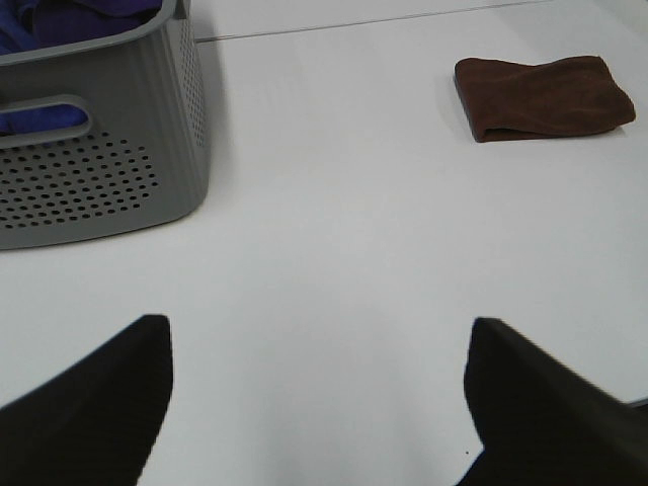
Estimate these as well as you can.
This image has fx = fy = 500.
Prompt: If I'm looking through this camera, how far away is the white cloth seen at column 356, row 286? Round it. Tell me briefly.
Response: I don't see the white cloth anywhere in the frame.

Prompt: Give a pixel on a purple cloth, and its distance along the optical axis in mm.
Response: column 61, row 20, 483 millimeters

